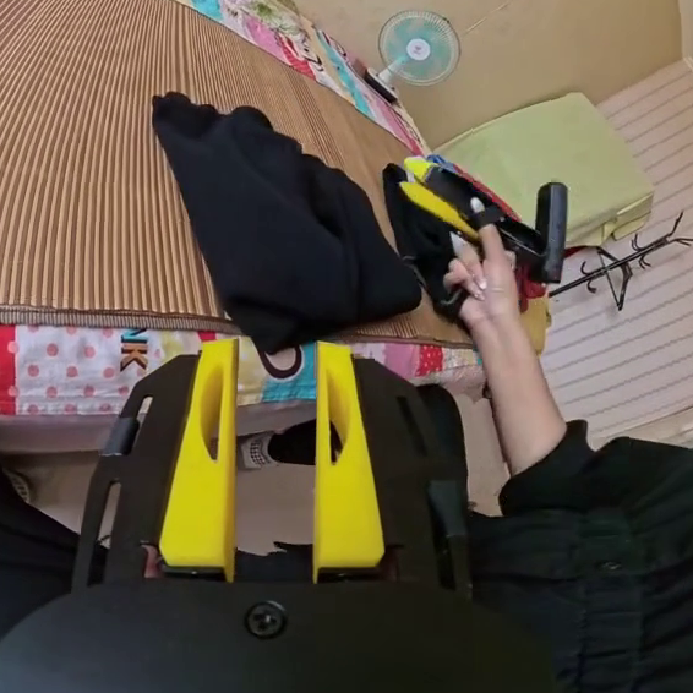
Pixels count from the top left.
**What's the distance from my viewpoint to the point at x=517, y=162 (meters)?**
2.028

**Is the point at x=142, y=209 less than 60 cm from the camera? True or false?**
true

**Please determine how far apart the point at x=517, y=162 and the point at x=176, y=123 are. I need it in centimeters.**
238.8

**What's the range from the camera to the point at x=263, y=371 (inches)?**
13.5

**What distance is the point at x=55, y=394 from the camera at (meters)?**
0.192

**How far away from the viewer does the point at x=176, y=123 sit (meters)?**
0.329

